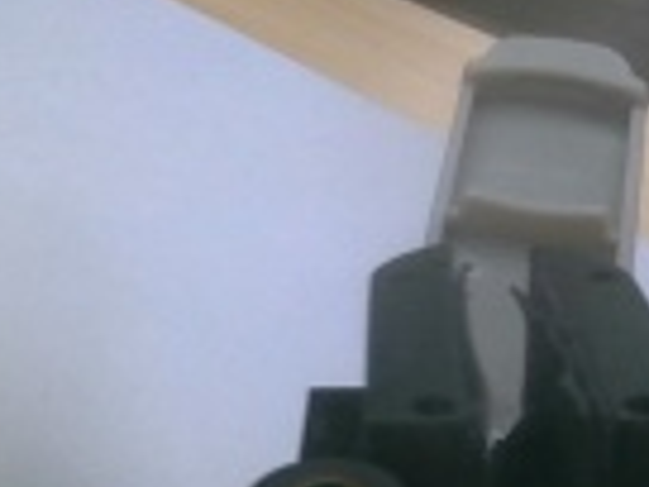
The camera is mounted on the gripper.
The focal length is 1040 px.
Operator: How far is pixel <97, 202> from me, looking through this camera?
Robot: 33cm
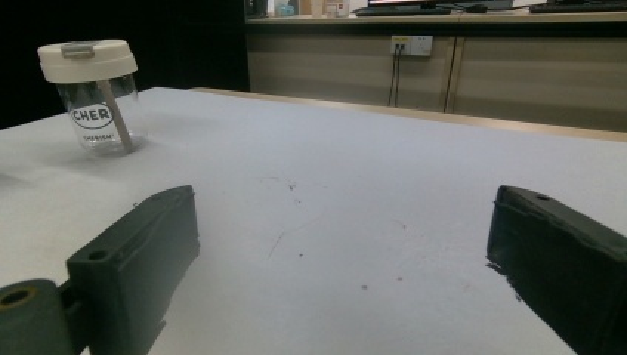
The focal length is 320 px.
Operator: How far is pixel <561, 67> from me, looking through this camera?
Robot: 123cm
